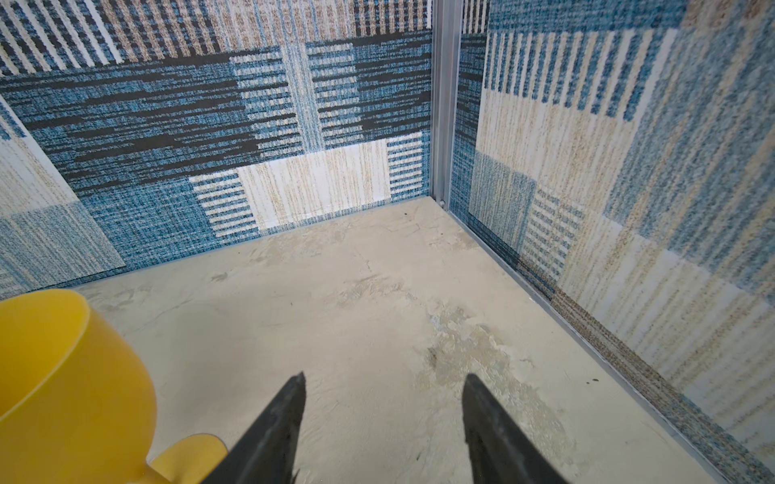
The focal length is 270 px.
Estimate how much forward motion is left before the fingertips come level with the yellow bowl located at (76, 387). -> 1.4cm
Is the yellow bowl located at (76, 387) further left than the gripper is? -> yes
